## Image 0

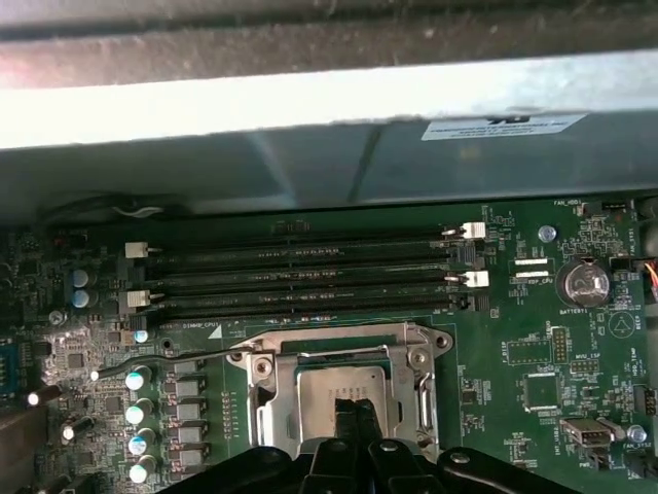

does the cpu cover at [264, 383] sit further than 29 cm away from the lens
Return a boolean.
False
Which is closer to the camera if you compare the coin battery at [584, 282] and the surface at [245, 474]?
The surface at [245, 474].
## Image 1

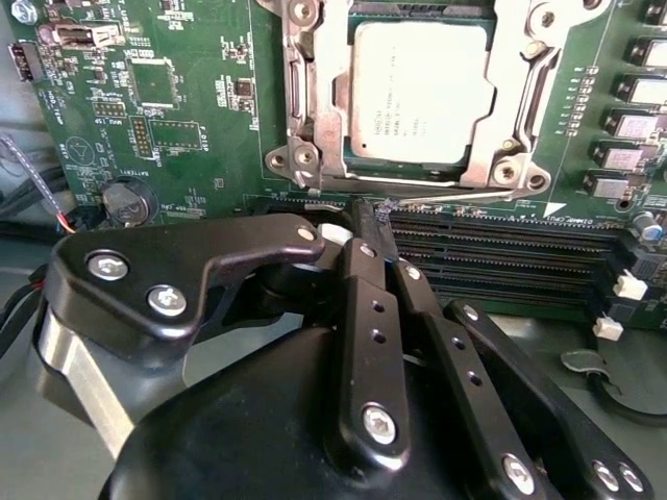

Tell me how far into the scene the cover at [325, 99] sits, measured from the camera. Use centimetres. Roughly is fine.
13 cm.
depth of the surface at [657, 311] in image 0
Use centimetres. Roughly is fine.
19 cm.
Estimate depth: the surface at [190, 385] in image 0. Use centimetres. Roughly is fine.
18 cm.
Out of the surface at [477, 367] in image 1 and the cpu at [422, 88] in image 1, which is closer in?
The surface at [477, 367] in image 1.
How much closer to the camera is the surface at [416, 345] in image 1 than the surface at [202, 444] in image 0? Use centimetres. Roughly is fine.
8 cm.
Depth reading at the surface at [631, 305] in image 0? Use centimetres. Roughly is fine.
19 cm.
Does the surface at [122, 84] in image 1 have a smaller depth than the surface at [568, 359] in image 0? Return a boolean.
True
